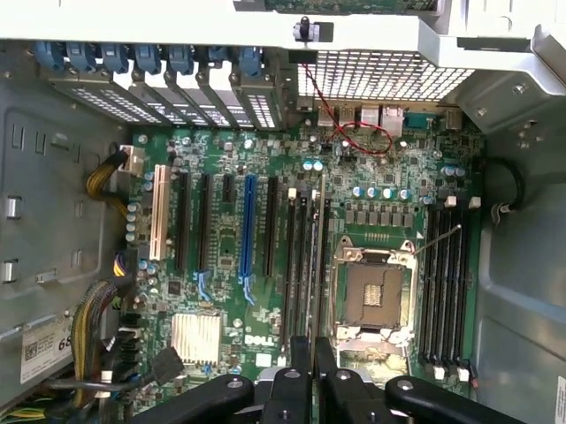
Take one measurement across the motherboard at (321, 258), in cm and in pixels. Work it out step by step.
Actual span ~ 30.8 cm
Opposite edges: (137, 268), (476, 251)
Span in pixels = sqrt((476 - 137)**2 + (268 - 251)**2) = 339 px
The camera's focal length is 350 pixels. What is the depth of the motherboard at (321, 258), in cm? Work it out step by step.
Depth = focal length * actual span / span in pixels = 350 * 30.8 / 339 = 31.8 cm
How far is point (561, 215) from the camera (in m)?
0.215
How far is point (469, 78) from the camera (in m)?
0.227
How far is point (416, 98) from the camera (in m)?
0.272
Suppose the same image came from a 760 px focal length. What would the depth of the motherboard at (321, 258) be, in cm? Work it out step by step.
Depth = focal length * actual span / span in pixels = 760 * 30.8 / 339 = 69.1 cm
